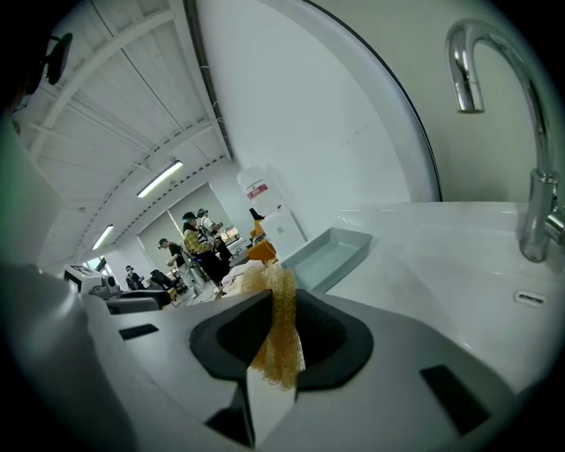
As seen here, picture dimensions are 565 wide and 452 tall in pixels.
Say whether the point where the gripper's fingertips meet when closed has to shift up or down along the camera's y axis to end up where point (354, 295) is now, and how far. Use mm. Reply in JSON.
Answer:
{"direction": "down", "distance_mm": 71}

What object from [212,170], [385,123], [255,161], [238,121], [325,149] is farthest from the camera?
[212,170]

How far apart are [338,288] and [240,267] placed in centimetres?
118.2

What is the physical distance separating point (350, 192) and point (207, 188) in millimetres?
4214

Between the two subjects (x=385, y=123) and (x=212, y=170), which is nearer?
(x=385, y=123)

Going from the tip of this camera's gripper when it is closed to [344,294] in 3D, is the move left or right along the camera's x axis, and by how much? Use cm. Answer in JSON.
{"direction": "right", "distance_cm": 11.8}

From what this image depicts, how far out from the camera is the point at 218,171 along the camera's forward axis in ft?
11.750

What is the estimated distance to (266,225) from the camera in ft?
3.807

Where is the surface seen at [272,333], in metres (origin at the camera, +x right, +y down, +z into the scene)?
(-0.010, 0.096, 0.099)

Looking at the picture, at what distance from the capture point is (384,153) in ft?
0.779

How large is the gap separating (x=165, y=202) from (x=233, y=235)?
2.387 m

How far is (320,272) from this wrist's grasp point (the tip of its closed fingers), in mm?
235

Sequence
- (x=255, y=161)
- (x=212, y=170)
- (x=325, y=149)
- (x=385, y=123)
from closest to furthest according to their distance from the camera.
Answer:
(x=385, y=123), (x=325, y=149), (x=255, y=161), (x=212, y=170)

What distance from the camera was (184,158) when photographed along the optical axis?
2.475 meters

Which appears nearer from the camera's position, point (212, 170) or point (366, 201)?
point (366, 201)

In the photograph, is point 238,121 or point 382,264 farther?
point 238,121

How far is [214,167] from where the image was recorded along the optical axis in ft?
11.562

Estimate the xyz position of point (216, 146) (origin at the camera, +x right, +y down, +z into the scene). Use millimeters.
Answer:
(-1650, -1946, 2822)

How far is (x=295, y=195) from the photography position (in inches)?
36.64

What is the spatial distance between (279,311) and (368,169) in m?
0.374

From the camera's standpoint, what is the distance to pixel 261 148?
39.39 inches

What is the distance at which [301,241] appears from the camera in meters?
1.245

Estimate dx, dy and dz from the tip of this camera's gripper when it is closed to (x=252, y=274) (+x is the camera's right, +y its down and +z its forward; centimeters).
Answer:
(-2.2, -0.6, 1.1)

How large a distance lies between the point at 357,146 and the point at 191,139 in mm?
2812

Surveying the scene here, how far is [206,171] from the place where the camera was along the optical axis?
348.9 centimetres

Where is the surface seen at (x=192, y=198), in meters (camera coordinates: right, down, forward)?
(-2.764, -0.813, 3.583)

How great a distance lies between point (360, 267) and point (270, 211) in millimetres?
1048
